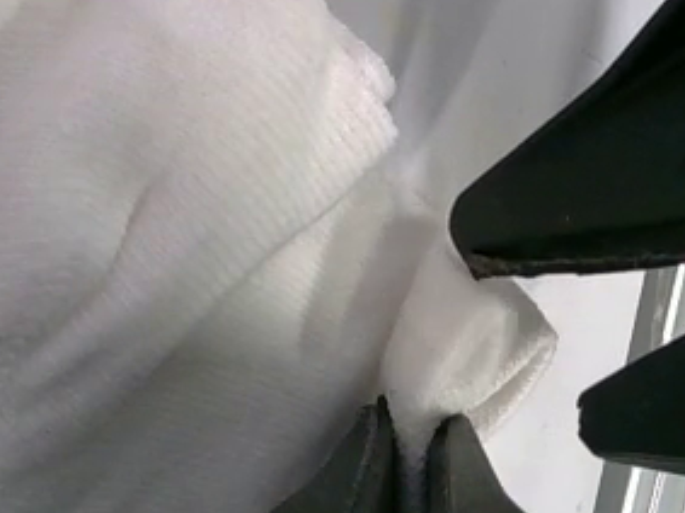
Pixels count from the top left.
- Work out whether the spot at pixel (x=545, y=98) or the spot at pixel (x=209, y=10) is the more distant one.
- The spot at pixel (x=545, y=98)
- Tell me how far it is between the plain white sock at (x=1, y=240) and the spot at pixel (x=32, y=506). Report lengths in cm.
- Approx. 3.7 cm
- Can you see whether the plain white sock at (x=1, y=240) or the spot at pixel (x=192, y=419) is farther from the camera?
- The spot at pixel (x=192, y=419)
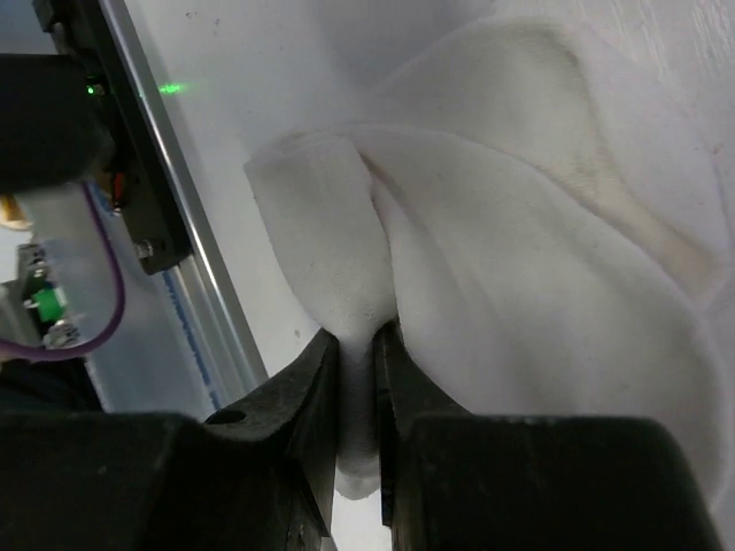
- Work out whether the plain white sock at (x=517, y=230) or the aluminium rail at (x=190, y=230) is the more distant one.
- The aluminium rail
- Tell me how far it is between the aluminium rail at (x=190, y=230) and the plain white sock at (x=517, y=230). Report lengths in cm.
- Approx. 19.7 cm
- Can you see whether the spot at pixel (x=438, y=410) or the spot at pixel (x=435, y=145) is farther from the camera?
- The spot at pixel (x=435, y=145)
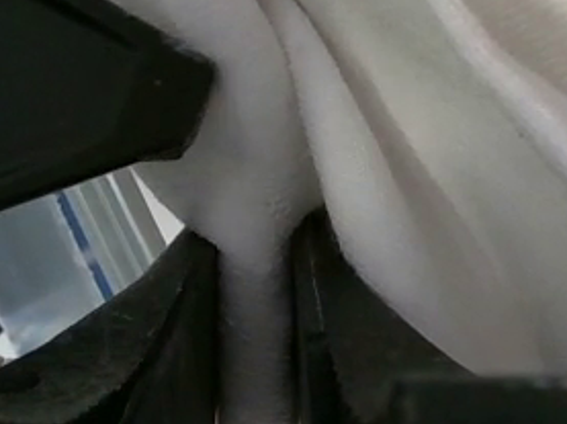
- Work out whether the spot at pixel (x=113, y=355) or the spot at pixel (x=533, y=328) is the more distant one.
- The spot at pixel (x=533, y=328)
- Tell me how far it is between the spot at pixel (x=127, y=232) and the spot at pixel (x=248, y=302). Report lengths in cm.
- Approx. 15.5 cm
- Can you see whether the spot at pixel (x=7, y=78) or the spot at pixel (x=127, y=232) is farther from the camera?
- The spot at pixel (x=127, y=232)
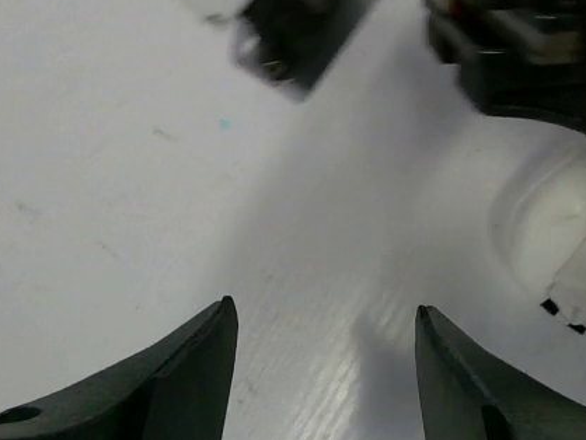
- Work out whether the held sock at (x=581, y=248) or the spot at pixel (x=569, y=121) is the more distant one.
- The held sock at (x=581, y=248)
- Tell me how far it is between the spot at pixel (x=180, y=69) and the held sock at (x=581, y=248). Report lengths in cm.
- Approx. 21.4 cm
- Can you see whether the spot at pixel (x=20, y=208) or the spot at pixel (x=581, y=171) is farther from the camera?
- The spot at pixel (x=20, y=208)
